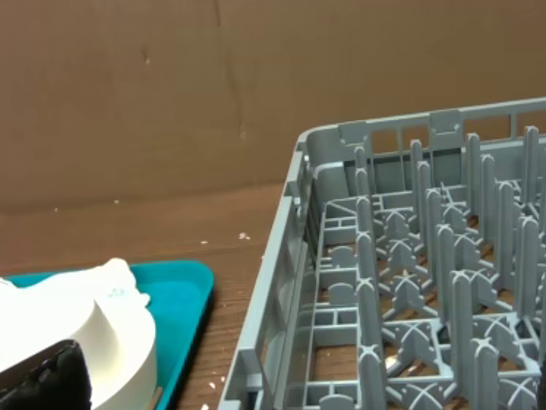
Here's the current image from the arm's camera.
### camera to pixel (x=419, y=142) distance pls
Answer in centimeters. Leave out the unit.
45

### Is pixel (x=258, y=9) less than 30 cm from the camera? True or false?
False.

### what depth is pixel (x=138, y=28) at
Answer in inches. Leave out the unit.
23

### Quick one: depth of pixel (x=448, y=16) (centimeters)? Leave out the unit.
52

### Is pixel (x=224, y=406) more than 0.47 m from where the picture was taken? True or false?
False.

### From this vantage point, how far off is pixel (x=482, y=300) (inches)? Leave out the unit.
14

